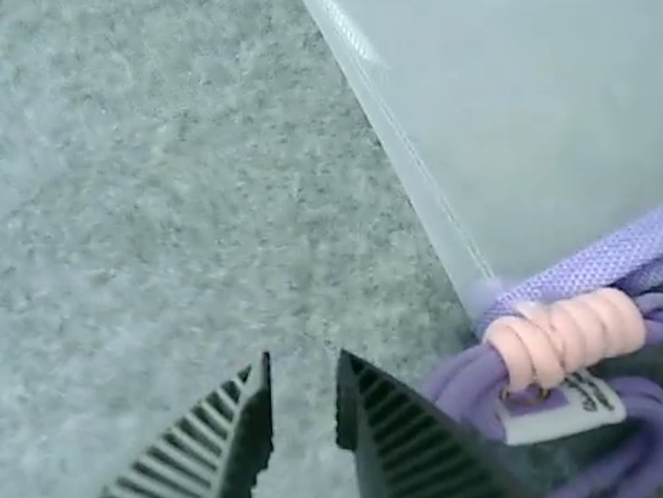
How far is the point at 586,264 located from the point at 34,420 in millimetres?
182

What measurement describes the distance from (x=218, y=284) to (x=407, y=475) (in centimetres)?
13.1

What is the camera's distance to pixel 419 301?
0.190 meters

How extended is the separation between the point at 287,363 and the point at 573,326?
0.086 meters

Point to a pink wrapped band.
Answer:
(569, 333)

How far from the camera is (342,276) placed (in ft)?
0.660

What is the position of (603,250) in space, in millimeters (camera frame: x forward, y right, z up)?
(163, 68, 0)

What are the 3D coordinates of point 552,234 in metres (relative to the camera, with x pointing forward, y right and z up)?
(0.186, 0.063, 0.004)

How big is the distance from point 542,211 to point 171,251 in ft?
0.404

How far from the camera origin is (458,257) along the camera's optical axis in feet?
0.629

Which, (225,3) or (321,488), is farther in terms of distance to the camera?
(225,3)

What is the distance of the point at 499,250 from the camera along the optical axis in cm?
18.9

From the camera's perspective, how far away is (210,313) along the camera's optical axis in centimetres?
21.1

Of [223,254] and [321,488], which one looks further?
[223,254]

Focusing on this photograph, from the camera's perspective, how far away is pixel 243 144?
23.2cm

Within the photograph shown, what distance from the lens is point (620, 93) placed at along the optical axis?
19.5 cm

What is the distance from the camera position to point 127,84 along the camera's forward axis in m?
0.262

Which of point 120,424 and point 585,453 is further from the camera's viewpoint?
point 120,424
